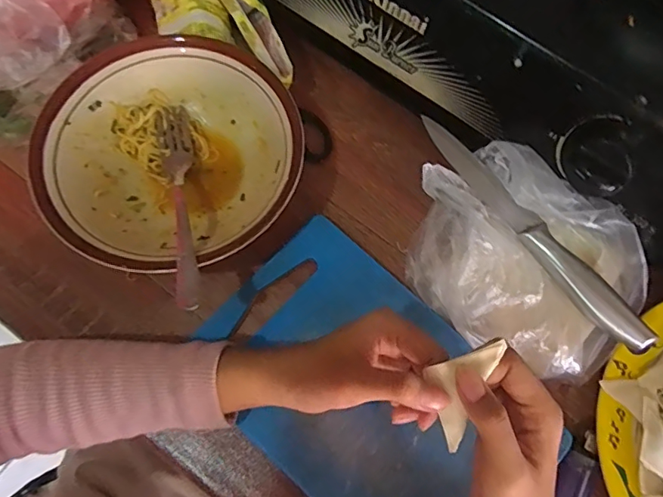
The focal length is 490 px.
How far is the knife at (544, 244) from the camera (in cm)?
34.8
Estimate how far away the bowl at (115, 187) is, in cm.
35.3
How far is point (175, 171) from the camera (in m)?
0.326
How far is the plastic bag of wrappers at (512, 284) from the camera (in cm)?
33.5
